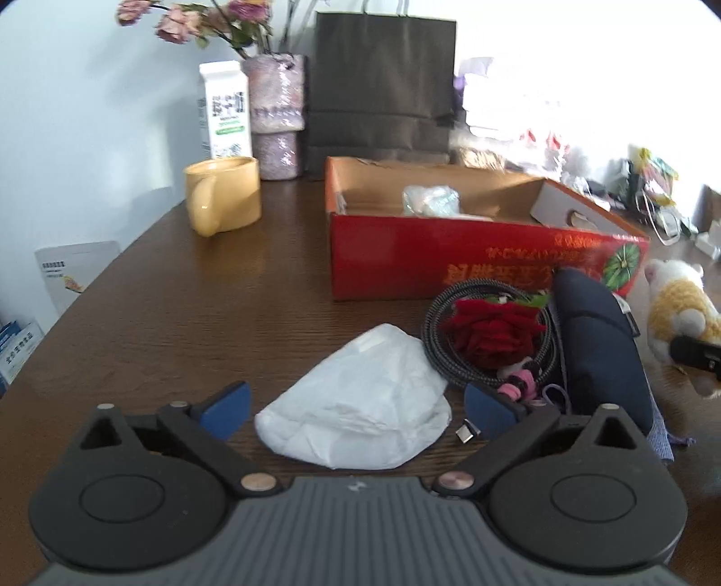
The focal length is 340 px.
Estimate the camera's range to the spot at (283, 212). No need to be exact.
437 millimetres
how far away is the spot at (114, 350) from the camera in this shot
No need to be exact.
205 millimetres
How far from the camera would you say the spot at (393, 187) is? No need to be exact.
436 millimetres
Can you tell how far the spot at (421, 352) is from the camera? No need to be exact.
200 millimetres
